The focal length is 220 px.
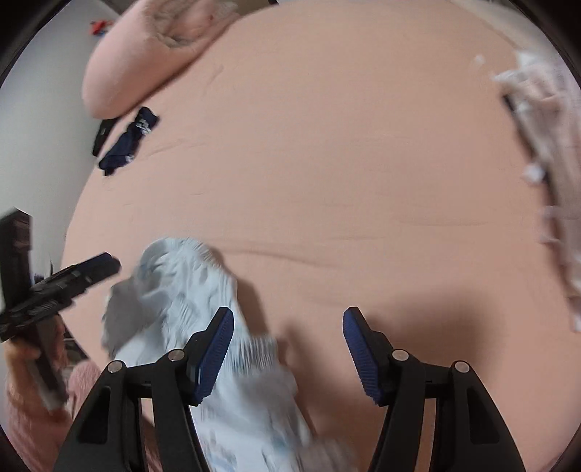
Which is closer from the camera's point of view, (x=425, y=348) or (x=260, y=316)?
(x=425, y=348)

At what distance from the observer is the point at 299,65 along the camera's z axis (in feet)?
0.879

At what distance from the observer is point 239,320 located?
16.4 cm

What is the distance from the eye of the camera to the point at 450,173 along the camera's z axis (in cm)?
15.0

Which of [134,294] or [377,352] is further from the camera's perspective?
[134,294]

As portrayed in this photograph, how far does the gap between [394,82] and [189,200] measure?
29.6 centimetres

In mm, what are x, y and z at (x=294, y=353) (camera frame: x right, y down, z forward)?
(4, 79, 158)

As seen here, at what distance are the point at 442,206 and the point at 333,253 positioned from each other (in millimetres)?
99

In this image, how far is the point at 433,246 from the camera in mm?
143

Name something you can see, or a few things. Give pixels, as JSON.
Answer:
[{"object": "pink knitted sleeve", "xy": [22, 418]}]

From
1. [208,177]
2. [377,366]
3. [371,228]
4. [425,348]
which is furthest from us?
[208,177]

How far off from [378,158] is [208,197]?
185 mm

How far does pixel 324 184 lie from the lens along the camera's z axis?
0.192 metres

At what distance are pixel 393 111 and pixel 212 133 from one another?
0.242 metres

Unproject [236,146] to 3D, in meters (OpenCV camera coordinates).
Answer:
(-0.065, -0.126, 0.252)

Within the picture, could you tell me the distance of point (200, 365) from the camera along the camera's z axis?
0.069 m

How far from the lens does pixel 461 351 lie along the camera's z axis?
0.371ft

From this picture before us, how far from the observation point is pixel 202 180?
257 mm
